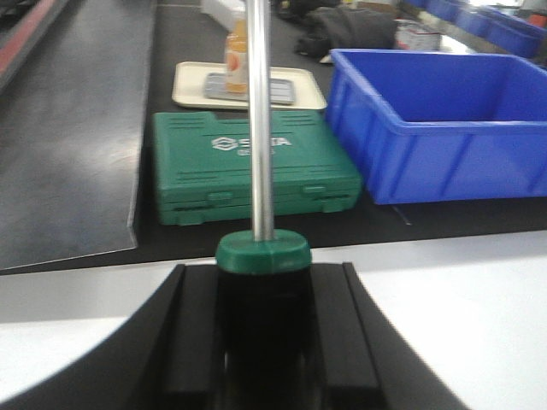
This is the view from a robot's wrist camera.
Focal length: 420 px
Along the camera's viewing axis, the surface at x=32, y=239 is 574 millimetres out.
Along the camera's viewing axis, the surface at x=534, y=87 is 939 millimetres out.
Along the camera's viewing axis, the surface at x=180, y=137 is 740 millimetres out.
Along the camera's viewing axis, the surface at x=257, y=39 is 155 millimetres out.
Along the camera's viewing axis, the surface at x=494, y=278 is 698 millimetres out.
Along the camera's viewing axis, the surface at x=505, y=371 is 562 millimetres out.
